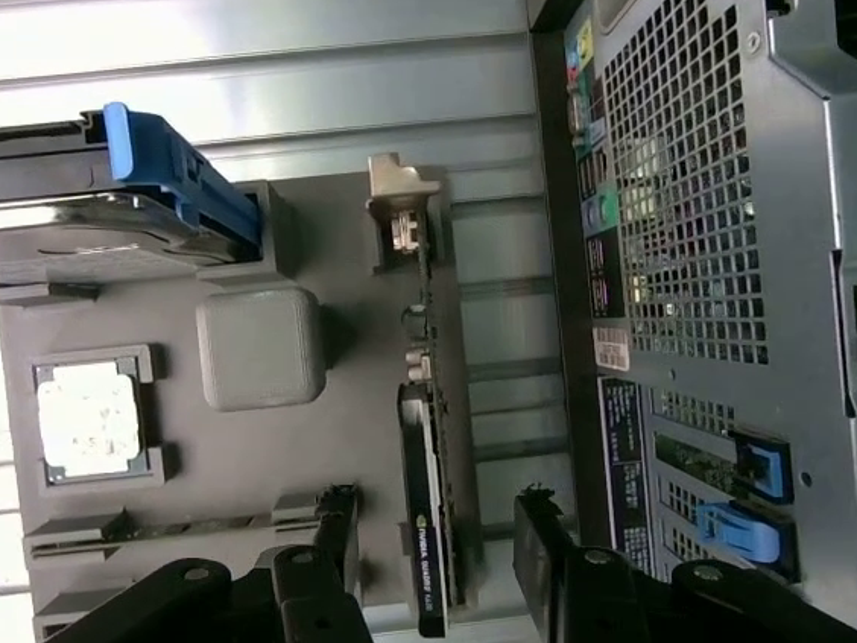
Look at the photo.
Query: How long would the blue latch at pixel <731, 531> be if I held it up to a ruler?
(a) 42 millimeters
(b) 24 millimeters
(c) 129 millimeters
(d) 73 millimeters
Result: (b) 24 millimeters
